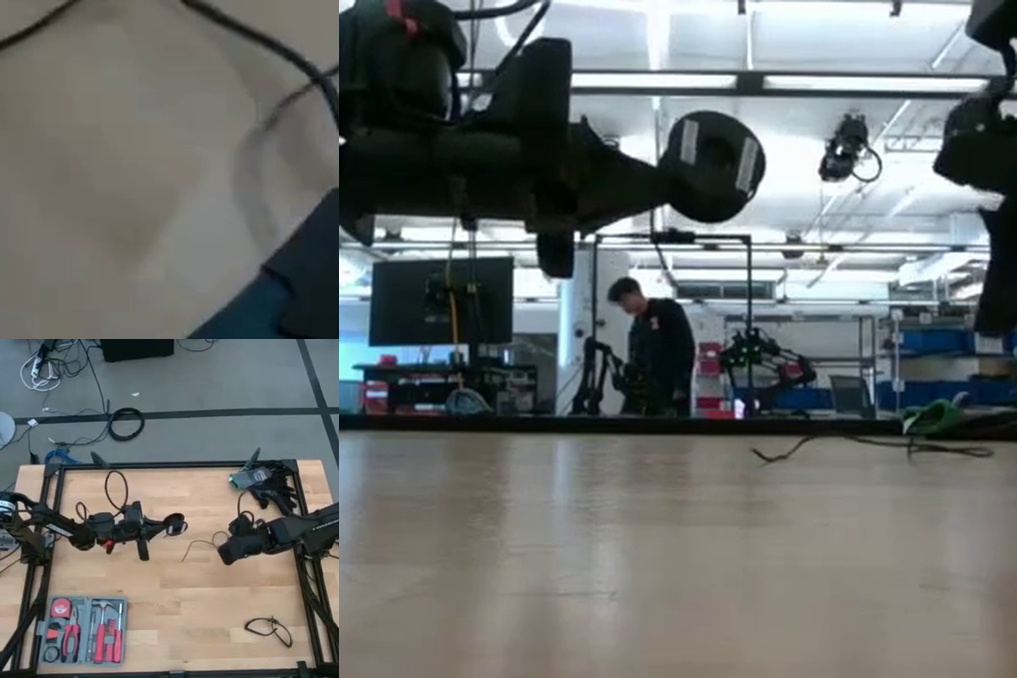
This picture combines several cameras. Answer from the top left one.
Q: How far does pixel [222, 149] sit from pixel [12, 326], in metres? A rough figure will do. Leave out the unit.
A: 0.08
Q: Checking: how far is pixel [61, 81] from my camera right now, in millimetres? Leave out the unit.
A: 224
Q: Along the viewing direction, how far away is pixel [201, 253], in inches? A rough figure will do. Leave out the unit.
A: 8
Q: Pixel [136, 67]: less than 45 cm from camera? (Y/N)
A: Y
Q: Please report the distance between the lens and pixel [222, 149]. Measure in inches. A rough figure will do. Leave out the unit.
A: 8
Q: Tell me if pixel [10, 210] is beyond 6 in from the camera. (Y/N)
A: Y
